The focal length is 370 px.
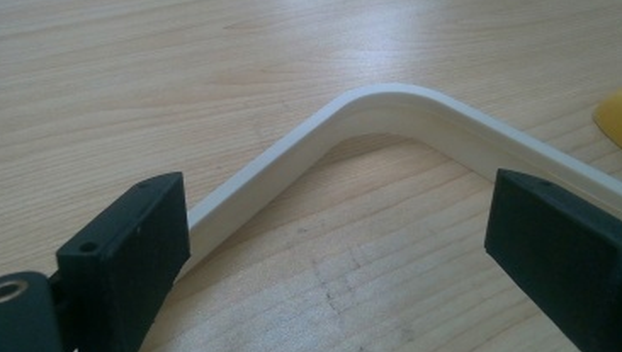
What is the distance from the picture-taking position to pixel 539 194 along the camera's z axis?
8.3 centimetres

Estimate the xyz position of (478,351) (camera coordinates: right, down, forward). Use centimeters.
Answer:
(6.0, 6.2, 13.4)

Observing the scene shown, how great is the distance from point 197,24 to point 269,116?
0.106 m

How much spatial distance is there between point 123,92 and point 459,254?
196 mm

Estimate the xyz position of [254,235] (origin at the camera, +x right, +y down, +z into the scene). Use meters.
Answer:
(-0.024, 0.025, 0.158)

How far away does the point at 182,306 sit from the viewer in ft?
0.456

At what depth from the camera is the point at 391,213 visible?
16.7 centimetres

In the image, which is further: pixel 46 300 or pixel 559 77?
pixel 559 77

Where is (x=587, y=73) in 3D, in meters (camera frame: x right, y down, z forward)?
(0.174, -0.064, 0.235)

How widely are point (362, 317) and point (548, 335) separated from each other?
0.068 metres

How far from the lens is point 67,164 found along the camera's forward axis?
0.581 ft

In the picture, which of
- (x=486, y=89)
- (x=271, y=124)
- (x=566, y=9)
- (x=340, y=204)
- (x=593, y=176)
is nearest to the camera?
(x=593, y=176)

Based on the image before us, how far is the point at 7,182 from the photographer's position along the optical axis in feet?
0.554

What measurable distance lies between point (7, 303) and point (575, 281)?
0.328ft

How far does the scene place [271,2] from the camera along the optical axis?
274 millimetres

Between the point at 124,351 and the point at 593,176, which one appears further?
the point at 593,176

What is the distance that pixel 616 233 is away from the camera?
0.067 meters

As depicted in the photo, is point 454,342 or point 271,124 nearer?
point 454,342

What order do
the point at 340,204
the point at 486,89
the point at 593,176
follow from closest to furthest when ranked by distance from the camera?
the point at 593,176 → the point at 340,204 → the point at 486,89

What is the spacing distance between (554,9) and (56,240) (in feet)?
1.167

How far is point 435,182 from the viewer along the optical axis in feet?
0.585

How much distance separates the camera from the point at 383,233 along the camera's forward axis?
16.1 cm

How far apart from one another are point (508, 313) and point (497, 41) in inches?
7.46
